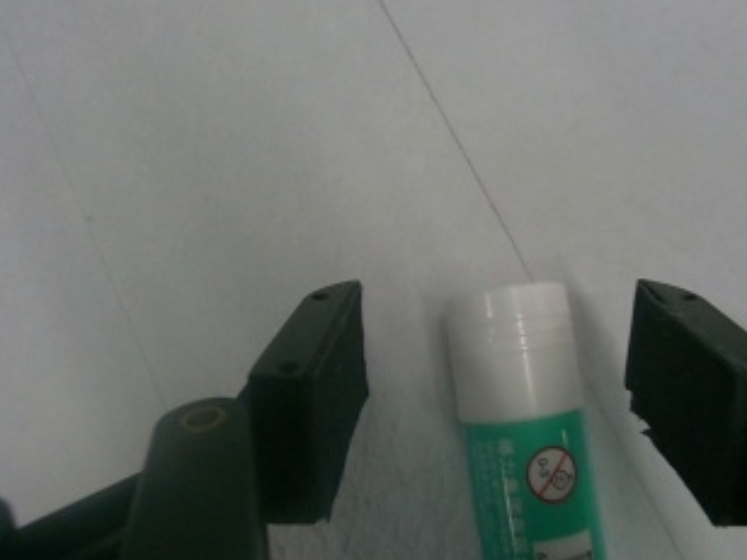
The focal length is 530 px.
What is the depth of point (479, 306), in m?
0.10
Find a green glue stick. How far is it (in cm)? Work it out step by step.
Position in the image: (510, 323)
Endpoints: (465, 446), (583, 429)
Span in pixels = sqrt((583 - 465)^2 + (446 - 429)^2) = 119 px
True span: about 2.3 cm
Distance = focal length * true span / span in pixels = 530 * 2.3 / 119 = 10.2 cm
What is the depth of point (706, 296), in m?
0.12
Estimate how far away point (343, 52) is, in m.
0.13
